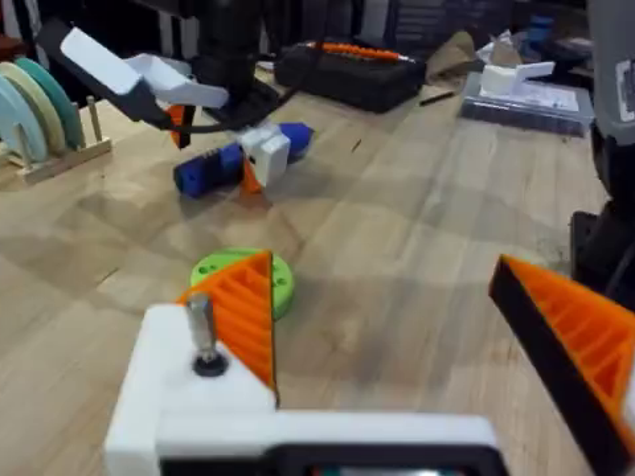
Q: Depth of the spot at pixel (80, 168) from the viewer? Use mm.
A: approximately 572 millimetres
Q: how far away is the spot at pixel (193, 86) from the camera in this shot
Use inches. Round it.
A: approximately 17 inches
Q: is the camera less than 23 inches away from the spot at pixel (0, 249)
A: yes
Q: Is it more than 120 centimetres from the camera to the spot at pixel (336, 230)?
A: no
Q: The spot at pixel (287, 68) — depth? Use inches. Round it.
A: approximately 34 inches
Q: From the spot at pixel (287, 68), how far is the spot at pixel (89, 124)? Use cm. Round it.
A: approximately 36 centimetres
